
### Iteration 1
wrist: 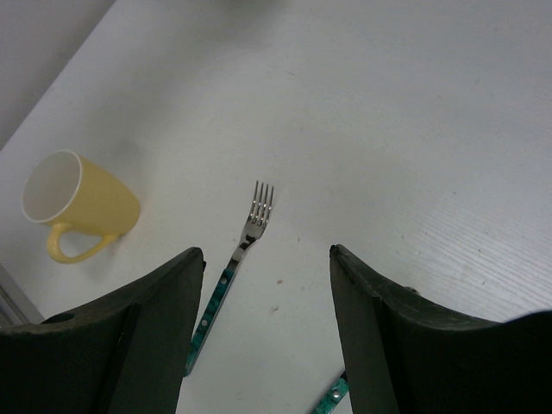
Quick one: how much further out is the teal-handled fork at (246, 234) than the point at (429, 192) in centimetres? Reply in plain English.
Depth difference is 4.9 centimetres.
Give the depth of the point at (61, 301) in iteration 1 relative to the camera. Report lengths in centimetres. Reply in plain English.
The point at (61, 301) in iteration 1 sits about 42.2 centimetres away.

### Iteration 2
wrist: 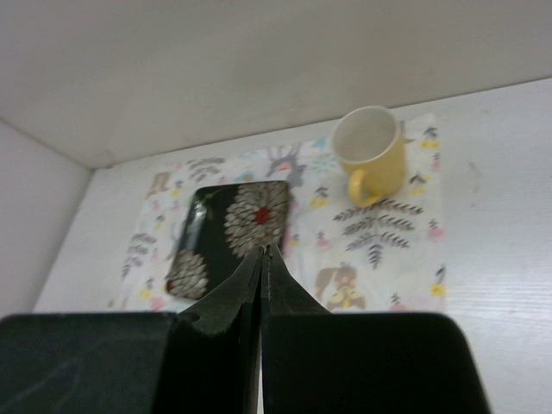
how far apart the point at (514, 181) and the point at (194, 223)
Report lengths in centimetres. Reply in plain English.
About 45.8 centimetres apart.
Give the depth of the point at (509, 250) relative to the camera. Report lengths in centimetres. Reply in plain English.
Roughly 35.4 centimetres.
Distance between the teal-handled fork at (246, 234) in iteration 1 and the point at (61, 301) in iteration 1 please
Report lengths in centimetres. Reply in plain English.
About 25.9 centimetres apart.
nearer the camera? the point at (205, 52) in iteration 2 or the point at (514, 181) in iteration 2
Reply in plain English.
The point at (514, 181) in iteration 2 sits closer.
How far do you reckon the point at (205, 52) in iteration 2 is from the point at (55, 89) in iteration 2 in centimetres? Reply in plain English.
Best guess: 31.9 centimetres.
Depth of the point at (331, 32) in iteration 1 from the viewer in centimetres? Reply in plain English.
Close to 41.4 centimetres.
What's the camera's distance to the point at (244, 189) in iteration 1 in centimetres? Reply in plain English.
Depth: 38.7 centimetres.
